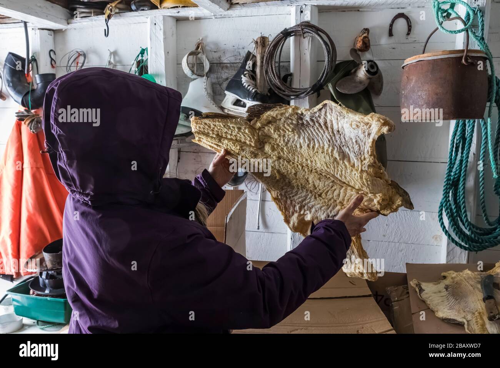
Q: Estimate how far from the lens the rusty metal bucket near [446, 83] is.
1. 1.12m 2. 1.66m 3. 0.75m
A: 2
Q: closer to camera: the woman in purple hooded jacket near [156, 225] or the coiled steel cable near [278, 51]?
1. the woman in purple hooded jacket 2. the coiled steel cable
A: 1
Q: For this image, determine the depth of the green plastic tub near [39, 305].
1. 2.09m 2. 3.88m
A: 1
